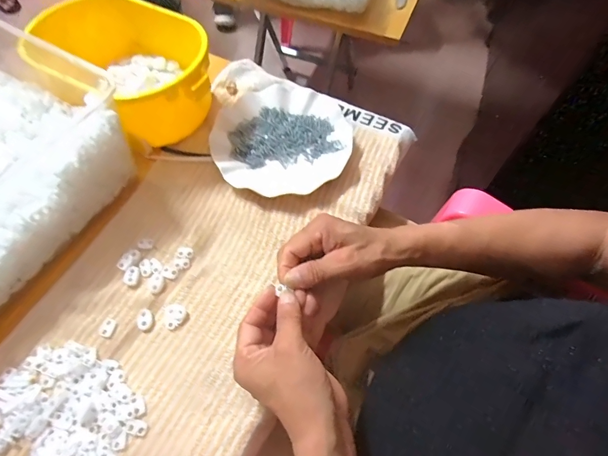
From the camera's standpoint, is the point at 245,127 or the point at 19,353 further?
the point at 245,127

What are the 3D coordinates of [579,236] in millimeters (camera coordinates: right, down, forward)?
(274, 9, 366)

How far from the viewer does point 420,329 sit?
0.407 meters

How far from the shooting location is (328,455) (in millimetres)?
258

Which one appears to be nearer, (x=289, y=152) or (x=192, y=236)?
(x=192, y=236)

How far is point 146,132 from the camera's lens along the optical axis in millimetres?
448

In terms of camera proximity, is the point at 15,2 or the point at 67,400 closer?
the point at 67,400

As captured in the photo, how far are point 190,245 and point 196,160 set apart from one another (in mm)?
127

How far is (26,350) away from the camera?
1.158 ft

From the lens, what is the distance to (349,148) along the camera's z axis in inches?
18.70

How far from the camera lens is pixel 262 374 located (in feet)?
0.948

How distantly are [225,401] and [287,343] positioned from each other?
106mm

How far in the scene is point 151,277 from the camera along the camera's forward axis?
1.287 ft

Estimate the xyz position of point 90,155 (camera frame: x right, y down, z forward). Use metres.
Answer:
(-0.224, -0.076, 0.366)

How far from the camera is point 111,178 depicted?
417mm

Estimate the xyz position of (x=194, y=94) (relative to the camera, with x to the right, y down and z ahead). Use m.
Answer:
(-0.133, -0.160, 0.427)

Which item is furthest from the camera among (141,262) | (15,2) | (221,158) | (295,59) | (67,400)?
(15,2)

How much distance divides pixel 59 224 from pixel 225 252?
0.179m

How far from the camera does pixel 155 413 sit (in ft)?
1.081

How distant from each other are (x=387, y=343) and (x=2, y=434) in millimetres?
392

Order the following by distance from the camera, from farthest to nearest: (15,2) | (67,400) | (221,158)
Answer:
(15,2)
(221,158)
(67,400)

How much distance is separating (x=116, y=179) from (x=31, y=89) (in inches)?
6.14

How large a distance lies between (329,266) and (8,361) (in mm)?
339
